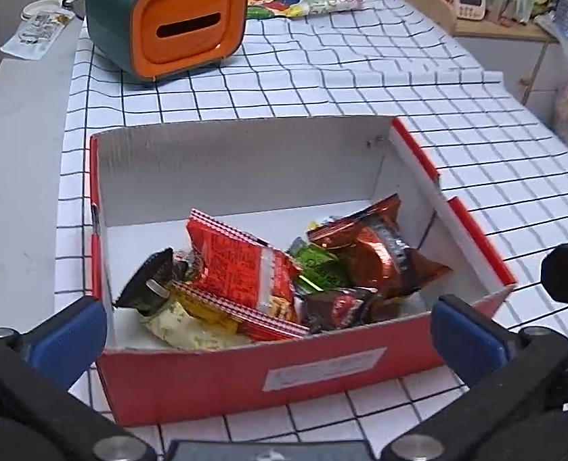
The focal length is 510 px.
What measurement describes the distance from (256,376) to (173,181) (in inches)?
8.32

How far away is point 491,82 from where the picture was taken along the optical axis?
78.0 cm

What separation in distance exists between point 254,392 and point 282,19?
27.70 inches

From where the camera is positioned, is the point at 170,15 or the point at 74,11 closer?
the point at 170,15

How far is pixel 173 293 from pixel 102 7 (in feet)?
1.433

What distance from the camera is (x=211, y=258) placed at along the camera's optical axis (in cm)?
34.4

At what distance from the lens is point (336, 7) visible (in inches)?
33.70

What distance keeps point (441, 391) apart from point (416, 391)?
0.023 m

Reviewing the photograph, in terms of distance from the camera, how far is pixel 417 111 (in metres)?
0.683

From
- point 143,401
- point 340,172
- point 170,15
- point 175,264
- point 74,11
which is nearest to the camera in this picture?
point 143,401

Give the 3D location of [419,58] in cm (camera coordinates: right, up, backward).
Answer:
(23.6, 29.4, -82.0)

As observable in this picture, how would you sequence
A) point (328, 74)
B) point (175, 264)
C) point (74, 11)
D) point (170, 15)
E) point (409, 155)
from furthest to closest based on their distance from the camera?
point (74, 11), point (328, 74), point (170, 15), point (409, 155), point (175, 264)

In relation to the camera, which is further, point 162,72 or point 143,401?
point 162,72

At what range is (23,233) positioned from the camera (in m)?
0.438

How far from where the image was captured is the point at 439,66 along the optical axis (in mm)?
805

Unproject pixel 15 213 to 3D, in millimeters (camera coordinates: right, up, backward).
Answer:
(-266, 12, -453)

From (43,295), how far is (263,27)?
0.602 meters

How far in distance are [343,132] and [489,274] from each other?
0.629ft

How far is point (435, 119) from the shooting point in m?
0.674

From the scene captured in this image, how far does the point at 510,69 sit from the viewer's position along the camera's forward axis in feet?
3.275

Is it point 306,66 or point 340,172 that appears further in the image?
point 306,66

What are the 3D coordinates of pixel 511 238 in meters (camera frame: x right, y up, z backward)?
(0.252, -0.014, -0.523)

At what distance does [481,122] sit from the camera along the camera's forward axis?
2.264 feet
